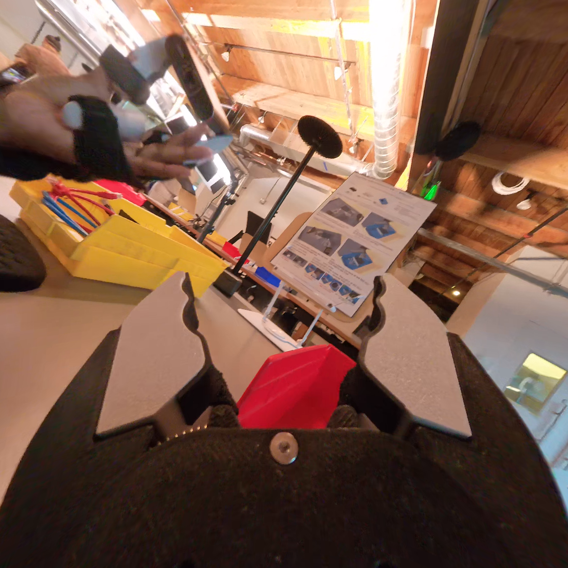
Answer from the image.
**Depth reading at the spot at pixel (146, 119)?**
Somewhere near 4.71 m.

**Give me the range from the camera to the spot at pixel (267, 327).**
That's 0.68 m.

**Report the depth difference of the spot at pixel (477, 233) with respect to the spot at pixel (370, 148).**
Looks like 0.83 m.

